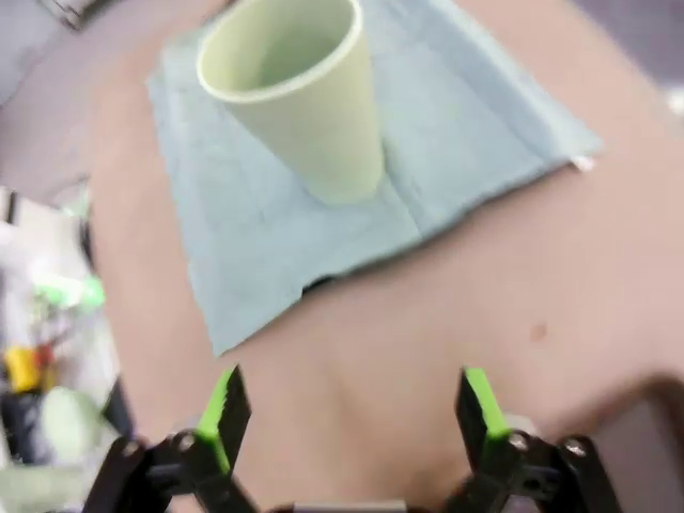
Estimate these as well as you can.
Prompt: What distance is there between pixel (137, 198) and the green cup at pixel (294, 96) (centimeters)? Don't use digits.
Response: thirty centimetres

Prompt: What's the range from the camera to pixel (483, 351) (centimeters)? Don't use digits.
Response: twenty-six centimetres

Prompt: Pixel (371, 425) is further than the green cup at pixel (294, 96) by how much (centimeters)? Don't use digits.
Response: twelve centimetres

